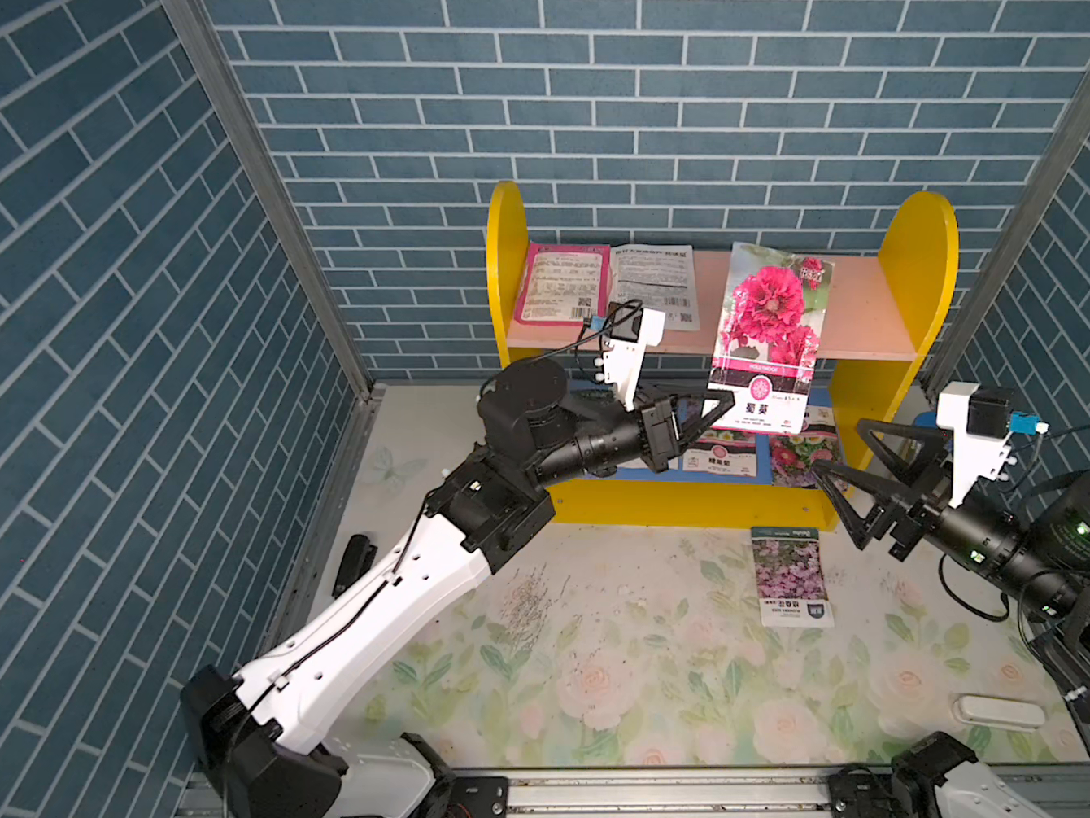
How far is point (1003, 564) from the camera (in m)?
0.454
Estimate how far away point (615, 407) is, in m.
0.537
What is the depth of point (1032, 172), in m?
0.937
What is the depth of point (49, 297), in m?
0.580
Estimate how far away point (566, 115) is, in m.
0.864
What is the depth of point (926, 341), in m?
0.692
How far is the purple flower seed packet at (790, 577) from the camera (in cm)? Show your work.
Endpoints: (756, 581), (824, 573)
True size ≈ 11.0 cm
Size in the image = √((824 - 756)² + (581 - 573)²) = 68 px
Focal length ≈ 600 px
Distance = focal length × true size / size in the image = 600 × 11.0 / 68 = 97.1 cm
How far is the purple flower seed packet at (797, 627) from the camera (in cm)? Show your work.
Endpoints: (761, 627), (833, 627)
True size ≈ 10.9 cm
Size in the image = 833 - 761 = 72 px
Distance = focal length × true size / size in the image = 600 × 10.9 / 72 = 90.8 cm
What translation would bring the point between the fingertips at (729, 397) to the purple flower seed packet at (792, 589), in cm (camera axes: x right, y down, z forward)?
16.2, 27.8, 36.7
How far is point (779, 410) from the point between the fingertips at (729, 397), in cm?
5.9
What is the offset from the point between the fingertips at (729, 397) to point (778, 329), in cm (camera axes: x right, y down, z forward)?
4.7, -6.6, 0.2
